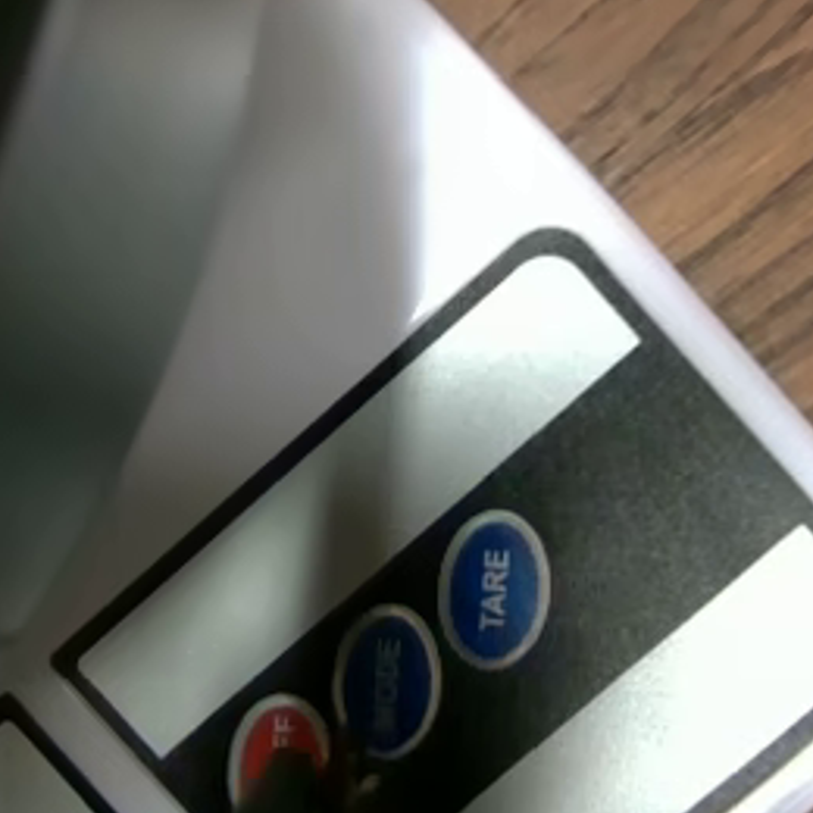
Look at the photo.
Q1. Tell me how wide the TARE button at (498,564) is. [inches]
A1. Just about 0.4 in.

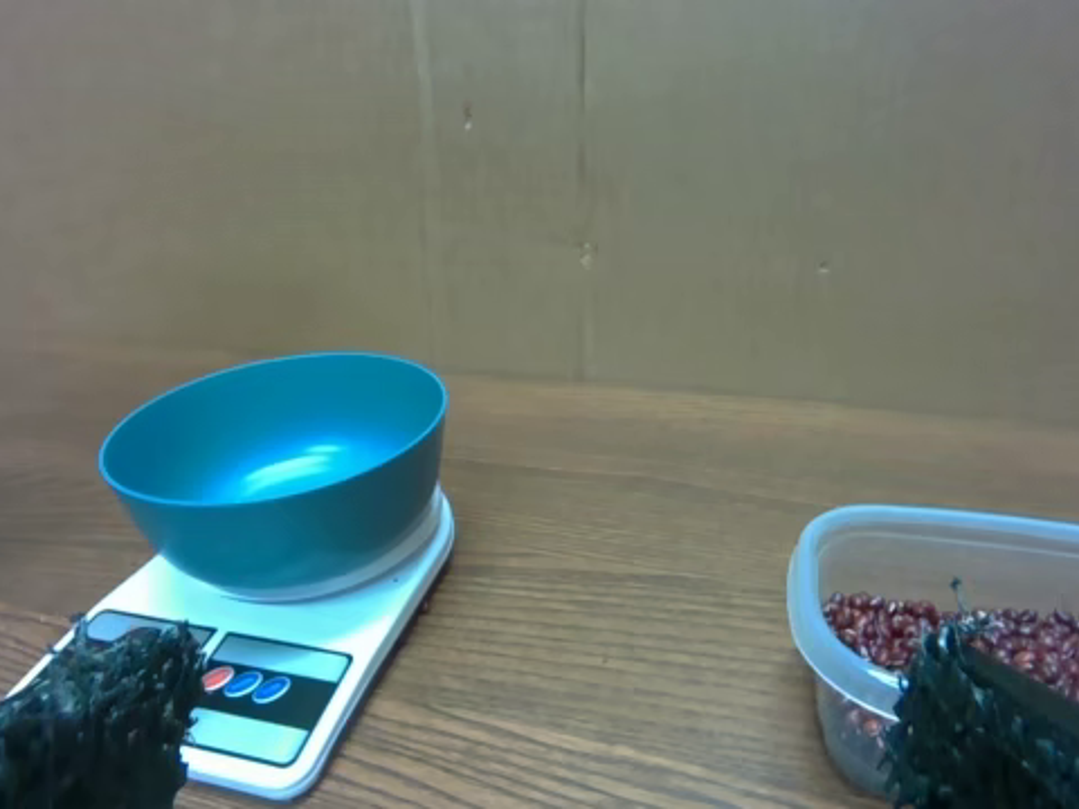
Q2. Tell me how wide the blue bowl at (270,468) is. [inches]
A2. Just about 5.3 in.

